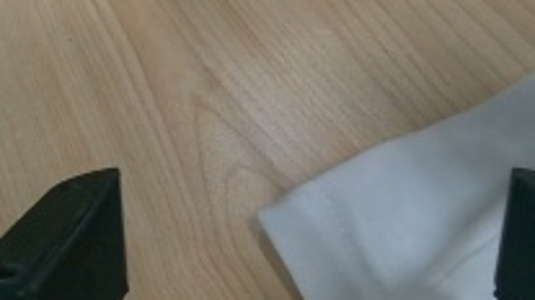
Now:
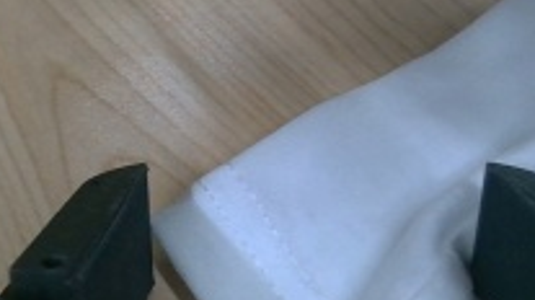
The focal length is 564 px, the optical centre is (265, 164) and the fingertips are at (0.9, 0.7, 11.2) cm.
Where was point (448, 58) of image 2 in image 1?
[484, 114]
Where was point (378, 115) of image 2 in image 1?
[428, 152]
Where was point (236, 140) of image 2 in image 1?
[322, 163]
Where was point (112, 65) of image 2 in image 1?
[237, 100]
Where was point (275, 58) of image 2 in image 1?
[354, 104]
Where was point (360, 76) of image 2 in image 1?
[416, 123]
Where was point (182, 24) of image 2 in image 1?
[288, 74]
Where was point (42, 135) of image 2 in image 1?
[187, 146]
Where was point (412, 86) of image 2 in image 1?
[455, 133]
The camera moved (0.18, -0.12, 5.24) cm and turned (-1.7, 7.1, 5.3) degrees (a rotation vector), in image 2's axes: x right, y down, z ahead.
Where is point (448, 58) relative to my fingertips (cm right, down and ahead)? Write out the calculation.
In image 1: (484, 114)
Lens distortion: small
Without the rotation = (484, 114) rotated by (1.7, -7.1, -5.3) degrees = (402, 83)
Disparity in x = 402 - 448 = -46 px
Pixels from centre = 402 - 265 = 137 px
Depth = (focal length * move right - pixels from centre * move ahead) / disparity = (564 * 0.18 - 137 * 5.24) / (-46) = (101.52 - 717.88) / (-46) = -616.36 / (-46) = 13.4 cm
Right of the camera = (x - centre x) * depth / focal length = (448 - 265) * 13.4 / 564 = 4.3 cm
Down from the camera = (y - centre y) * depth / focal length = (58 - 164) * 13.4 / 564 = -2.5 cm
From the fingertips = (right, down, depth) - fingertips = (4.3, -2.5, 13.4) - (0.9, 0.7, 11.2) = (3.4, -3.2, 2.2) cm
Between the fingers? no
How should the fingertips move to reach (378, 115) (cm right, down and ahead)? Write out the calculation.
In image 1: (428, 152)
Lens distortion: small
Without the rotation = (428, 152) rotated by (1.7, -7.1, -5.3) degrees = (352, 124)
Disparity in x = 352 - 378 = -26 px
Pixels from centre = 352 - 265 = 87 px
Depth = (focal length * move right - pixels from centre * move ahead) / disparity = (564 * 0.18 - 87 * 5.24) / (-26) = (101.52 - 455.88) / (-26) = -354.36 / (-26) = 13.6 cm
Right of the camera = (x - centre x) * depth / focal length = (378 - 265) * 13.6 / 564 = 2.7 cm
Down from the camera = (y - centre y) * depth / focal length = (115 - 164) * 13.6 / 564 = -1.2 cm
From the fingertips = (right, down, depth) - fingertips = (2.7, -1.2, 13.6) - (0.9, 0.7, 11.2) = (1.8, -1.9, 2.4) cm
Between the fingers? no
